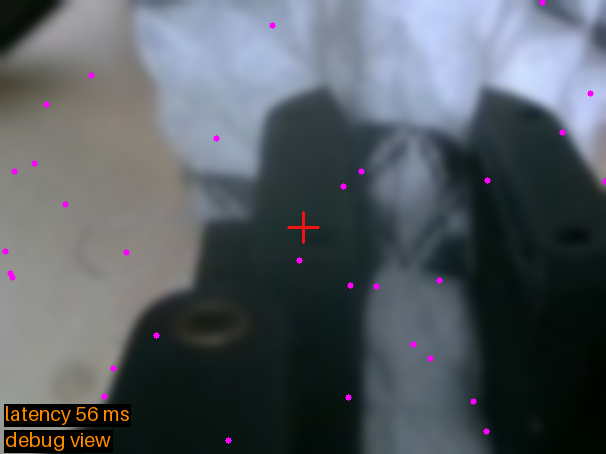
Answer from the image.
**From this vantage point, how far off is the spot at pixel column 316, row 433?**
I'd say 76 millimeters.

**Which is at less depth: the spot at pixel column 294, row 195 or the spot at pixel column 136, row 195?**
The closer one is the spot at pixel column 294, row 195.

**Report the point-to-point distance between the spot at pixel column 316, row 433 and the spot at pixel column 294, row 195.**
approx 19 millimeters

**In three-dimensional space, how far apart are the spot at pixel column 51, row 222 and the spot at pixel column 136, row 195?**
approx 14 millimeters

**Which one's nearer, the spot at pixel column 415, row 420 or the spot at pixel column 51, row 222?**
The spot at pixel column 415, row 420 is closer.

